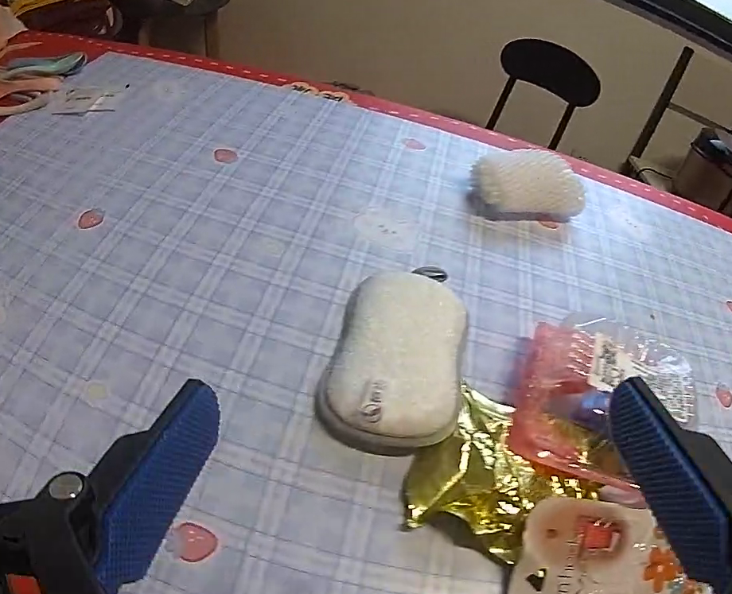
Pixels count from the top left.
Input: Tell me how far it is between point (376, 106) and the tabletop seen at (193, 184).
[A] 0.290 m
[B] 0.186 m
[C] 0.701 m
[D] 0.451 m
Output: A
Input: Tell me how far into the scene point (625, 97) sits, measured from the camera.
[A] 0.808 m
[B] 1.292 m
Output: B
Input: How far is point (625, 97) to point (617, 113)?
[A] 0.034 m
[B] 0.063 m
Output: B
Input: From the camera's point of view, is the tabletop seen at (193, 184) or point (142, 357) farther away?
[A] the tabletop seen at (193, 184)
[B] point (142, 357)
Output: A
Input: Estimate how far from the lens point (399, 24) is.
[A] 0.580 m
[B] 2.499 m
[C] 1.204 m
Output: C
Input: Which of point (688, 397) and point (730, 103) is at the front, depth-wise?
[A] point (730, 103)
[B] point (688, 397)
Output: B
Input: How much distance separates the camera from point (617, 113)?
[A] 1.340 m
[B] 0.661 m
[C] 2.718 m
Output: A
